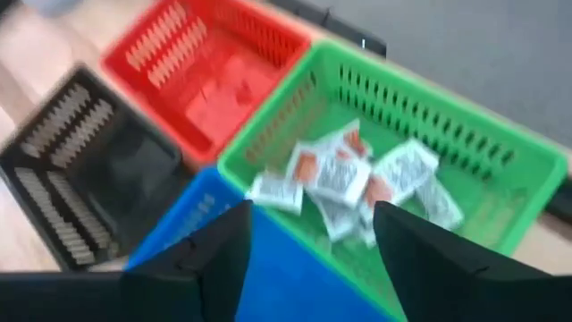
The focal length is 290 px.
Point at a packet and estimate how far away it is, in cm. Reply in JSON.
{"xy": [274, 191], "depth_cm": 17.6}
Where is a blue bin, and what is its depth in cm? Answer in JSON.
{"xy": [295, 291], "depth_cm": 20.3}
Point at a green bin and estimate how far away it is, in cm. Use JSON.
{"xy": [501, 173], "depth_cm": 16.9}
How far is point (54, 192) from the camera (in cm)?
25.3
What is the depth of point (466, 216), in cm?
18.3
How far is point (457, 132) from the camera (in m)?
0.17
